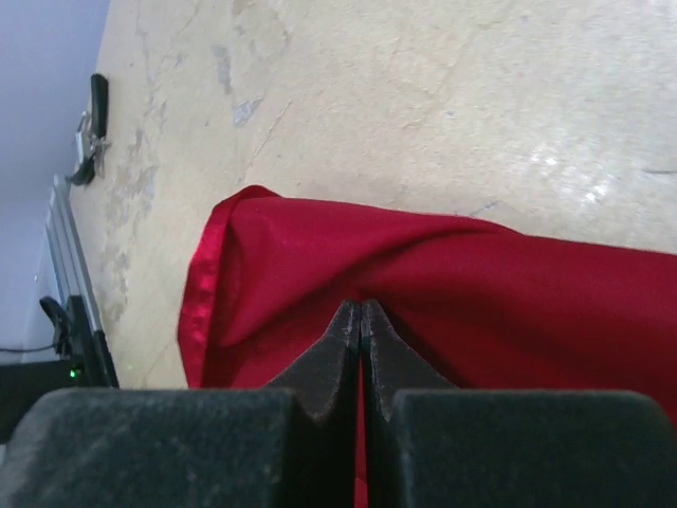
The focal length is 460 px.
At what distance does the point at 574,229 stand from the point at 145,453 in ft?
0.346

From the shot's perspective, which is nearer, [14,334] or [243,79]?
[243,79]

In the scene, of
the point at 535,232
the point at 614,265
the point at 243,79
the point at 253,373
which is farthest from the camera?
the point at 243,79

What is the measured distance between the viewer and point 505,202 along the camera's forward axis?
0.123 m

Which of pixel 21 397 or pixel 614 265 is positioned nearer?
pixel 614 265

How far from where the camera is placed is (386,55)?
0.161 metres

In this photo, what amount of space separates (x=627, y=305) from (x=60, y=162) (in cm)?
64.3

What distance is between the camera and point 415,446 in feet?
0.103

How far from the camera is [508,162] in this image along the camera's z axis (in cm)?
12.3

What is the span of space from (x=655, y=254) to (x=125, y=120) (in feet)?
1.329

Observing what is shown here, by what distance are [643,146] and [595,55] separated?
0.086 feet

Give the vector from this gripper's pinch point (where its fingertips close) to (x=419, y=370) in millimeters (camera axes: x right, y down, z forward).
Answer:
(8, 5, -63)

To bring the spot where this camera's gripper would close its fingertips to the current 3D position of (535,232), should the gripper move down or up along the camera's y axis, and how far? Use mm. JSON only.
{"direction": "up", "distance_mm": 23}

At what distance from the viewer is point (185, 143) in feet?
0.964

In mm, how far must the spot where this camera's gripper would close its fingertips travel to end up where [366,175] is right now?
49

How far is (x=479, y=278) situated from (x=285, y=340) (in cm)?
8.1

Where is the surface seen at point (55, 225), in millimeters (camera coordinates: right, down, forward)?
(-348, -34, 583)

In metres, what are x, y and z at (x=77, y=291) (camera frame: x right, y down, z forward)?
(-0.266, 0.039, 0.482)

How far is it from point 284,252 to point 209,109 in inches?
6.08

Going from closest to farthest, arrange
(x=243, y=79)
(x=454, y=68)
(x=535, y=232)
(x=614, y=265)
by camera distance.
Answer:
(x=614, y=265) < (x=535, y=232) < (x=454, y=68) < (x=243, y=79)

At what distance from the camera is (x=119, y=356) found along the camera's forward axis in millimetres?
374

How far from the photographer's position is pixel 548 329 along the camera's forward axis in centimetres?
9.9

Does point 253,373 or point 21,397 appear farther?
point 21,397

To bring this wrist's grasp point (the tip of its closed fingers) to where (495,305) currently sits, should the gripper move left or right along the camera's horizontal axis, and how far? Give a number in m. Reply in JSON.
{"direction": "right", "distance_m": 0.031}

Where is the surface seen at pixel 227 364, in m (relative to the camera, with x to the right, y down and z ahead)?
(-0.042, 0.042, 0.176)

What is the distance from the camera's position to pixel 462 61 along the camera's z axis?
0.447ft

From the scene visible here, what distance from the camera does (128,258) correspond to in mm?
368
